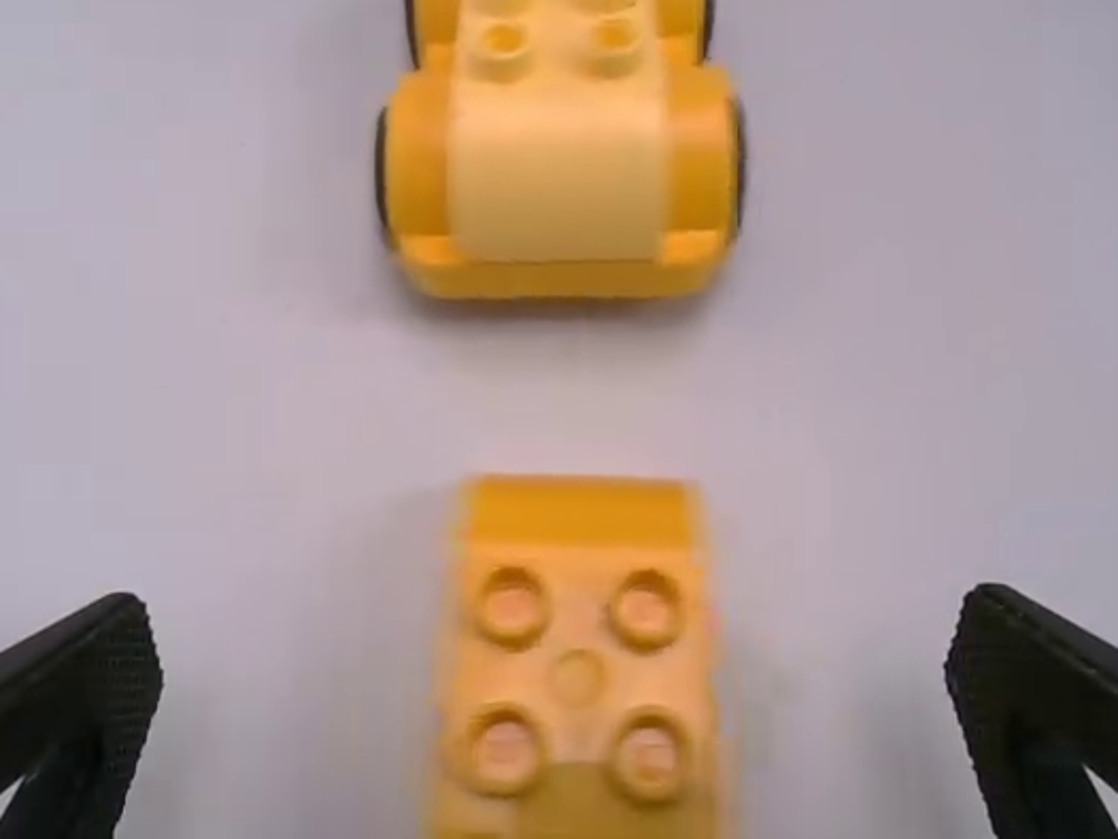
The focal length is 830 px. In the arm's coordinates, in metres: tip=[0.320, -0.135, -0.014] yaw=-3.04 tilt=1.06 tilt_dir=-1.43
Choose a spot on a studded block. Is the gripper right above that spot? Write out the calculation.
Studded block: at (577, 672)
Spot straight below the gripper: (556, 640)
Gap right in the image ≈ 0.002 m
Gap up in the image ≈ -0.003 m
Image right, in the arm's axes = (cos(yaw), sin(yaw)) = (cos(-3.04), sin(-3.04)) = (-0.995, -0.101)
Image up, in the arm's axes = (-sin(yaw), cos(yaw)) = (0.101, -0.995)
Move = gap right × image right + gap up × image up = 0.002 × (-0.995, -0.101) + (-0.003) × (0.101, -0.995) = (-0.002, 0.003) m
Goal = tip + move = (0.320, -0.135) + (-0.002, 0.003) = (0.318, -0.132) m
Distance to move = √((-0.002)² + 0.003²) = 0.004 m
Lined up (within 0.02 m)? 0.004 < 0.02, so yes
